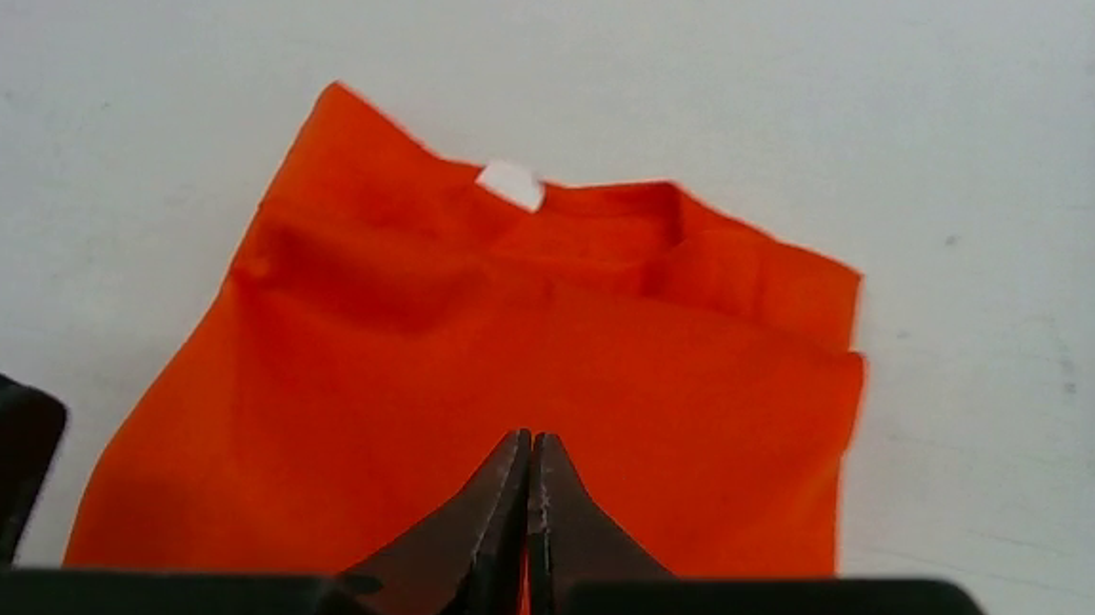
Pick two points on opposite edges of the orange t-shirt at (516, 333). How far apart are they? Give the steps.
Real span ~ 23.4 cm
Opposite edges: (198, 326), (847, 341)
Span in the image = sqrt((847 - 198)**2 + (341 - 326)**2) = 649 px
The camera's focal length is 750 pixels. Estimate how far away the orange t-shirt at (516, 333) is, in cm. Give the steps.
Depth = focal length * real span / span in the image = 750 * 23.4 / 649 = 27.0 cm
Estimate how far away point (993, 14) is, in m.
0.357
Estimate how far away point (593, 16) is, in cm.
33.5
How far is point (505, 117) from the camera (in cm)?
31.3
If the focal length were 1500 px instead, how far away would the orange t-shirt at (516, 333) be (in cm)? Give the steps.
Depth = focal length * real span / span in the image = 1500 * 23.4 / 649 = 54.1 cm
